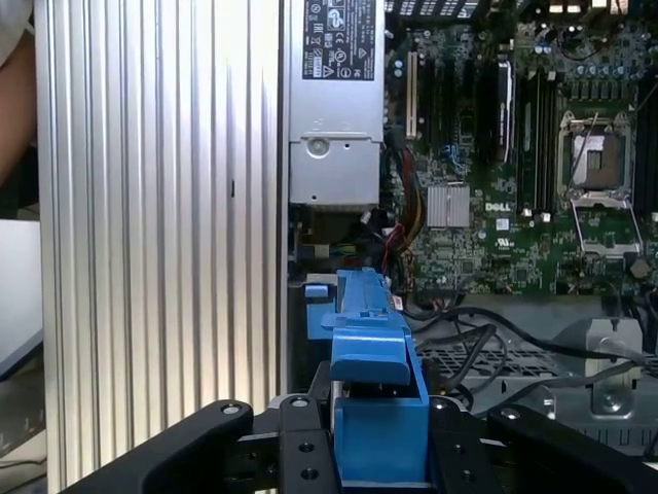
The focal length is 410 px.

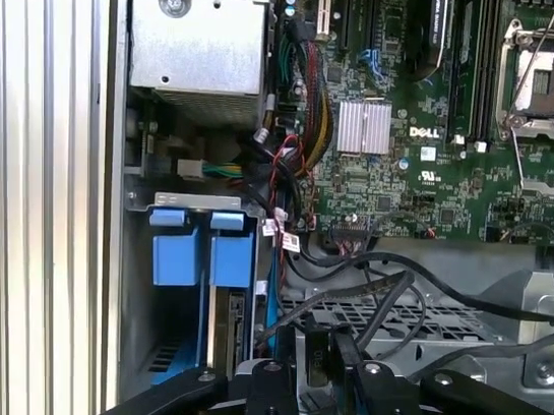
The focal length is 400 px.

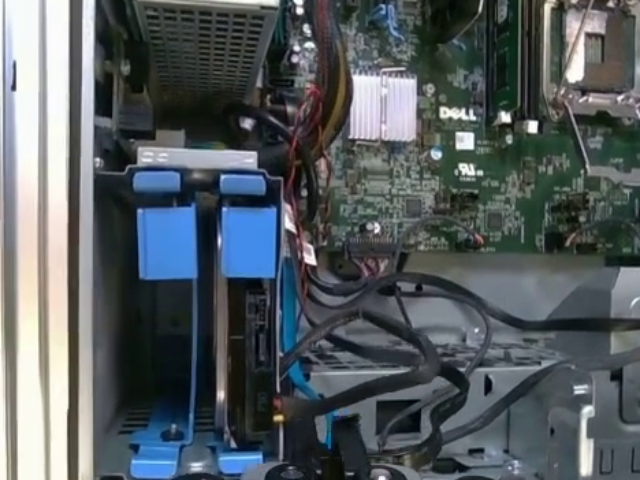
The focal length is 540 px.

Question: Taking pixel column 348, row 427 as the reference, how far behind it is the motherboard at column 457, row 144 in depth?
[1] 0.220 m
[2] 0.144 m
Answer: 1

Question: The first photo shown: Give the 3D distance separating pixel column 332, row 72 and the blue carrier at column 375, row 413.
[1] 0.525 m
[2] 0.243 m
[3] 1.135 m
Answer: 2

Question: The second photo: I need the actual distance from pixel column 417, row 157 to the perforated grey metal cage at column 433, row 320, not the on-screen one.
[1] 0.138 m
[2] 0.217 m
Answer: 1

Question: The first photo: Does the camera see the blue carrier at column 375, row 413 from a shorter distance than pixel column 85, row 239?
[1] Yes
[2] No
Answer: 1

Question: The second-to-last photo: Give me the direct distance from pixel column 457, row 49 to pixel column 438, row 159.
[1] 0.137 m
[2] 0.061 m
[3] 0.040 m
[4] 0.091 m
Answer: 4

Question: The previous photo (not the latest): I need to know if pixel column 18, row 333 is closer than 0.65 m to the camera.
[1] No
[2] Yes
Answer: 2

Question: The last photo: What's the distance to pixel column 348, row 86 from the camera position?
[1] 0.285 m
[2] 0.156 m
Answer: 1

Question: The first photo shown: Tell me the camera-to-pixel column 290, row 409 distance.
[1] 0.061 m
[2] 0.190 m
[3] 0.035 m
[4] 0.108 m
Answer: 4

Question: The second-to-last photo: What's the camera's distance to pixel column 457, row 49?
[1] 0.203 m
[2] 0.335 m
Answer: 2

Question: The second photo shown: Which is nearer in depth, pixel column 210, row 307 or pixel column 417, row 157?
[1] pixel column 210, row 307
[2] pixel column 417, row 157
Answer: 1

